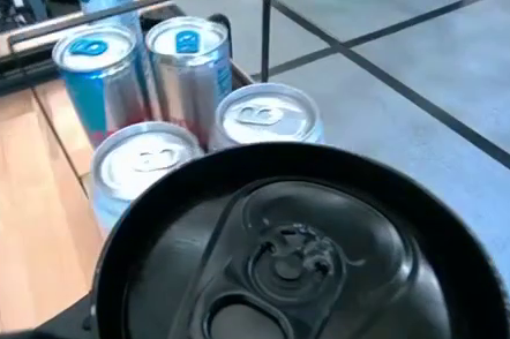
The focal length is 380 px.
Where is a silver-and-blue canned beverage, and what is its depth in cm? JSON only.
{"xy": [188, 44], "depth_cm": 23.1}
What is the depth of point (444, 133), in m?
1.525
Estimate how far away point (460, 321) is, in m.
0.064
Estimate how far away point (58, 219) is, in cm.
37.8
